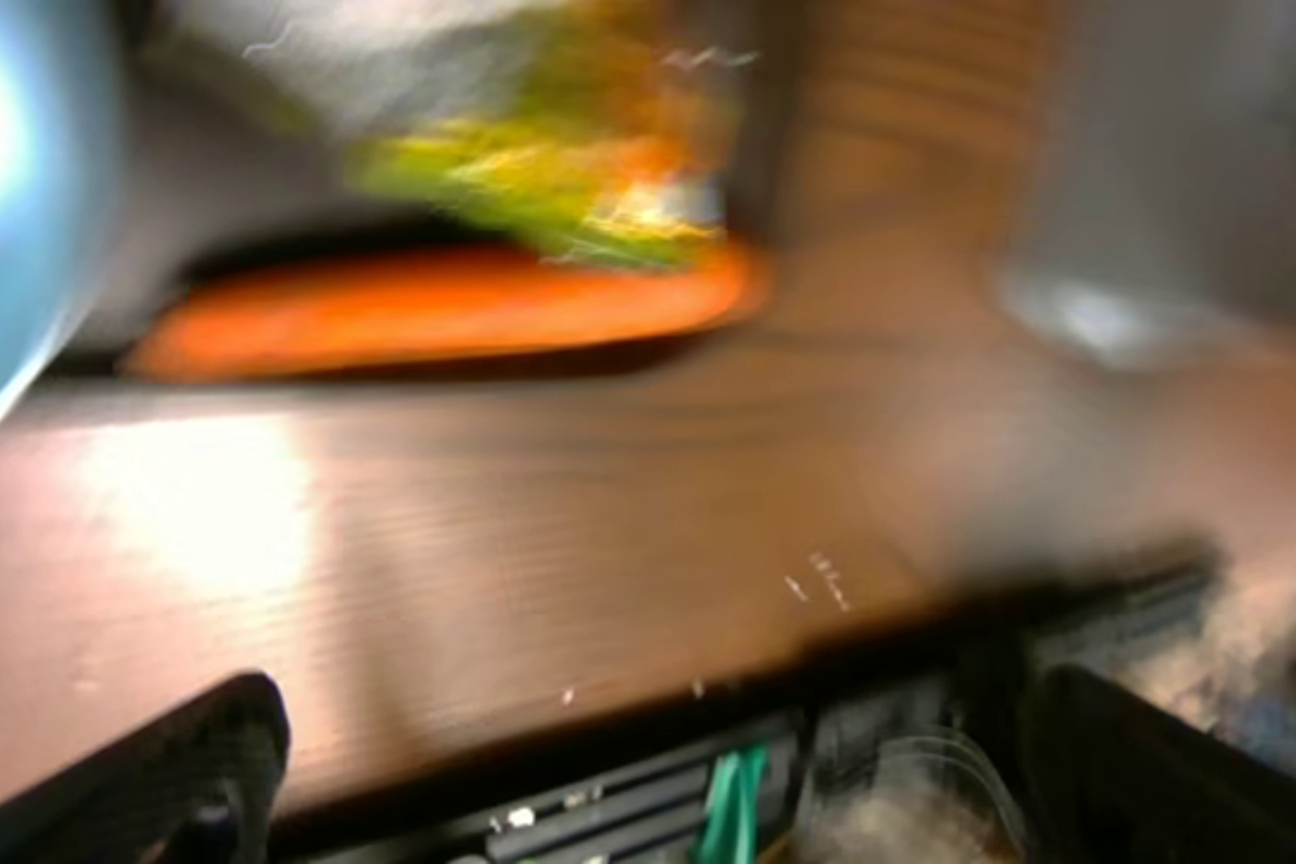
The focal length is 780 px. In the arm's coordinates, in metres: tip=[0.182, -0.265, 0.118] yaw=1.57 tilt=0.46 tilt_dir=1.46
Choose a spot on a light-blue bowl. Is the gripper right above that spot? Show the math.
Light-blue bowl: at (3, 92)
Where the gripper would land: (432, 346)
Offset right in the image ≈ -0.069 m
Offset up in the image ≈ 0.061 m
Image right, in the arm's axes = (cos(yaw), sin(yaw)) = (cos(1.57), sin(1.57)) = (0.001, 1.000)
Image up, in the arm's axes = (-sin(yaw), cos(yaw)) = (-1.000, 0.001)
Move = offset right × image right + offset up × image up = -0.069 × (0.001, 1.000) + 0.061 × (-1.000, 0.001) = (-0.061, -0.069) m
New position = tip + move = (0.182, -0.265) + (-0.061, -0.069) = (0.121, -0.334) m
Distance to move = √((-0.061)² + (-0.069)²) = 0.092 m
Lined up (within 0.02 m)? 0.092 ≥ 0.02, so no
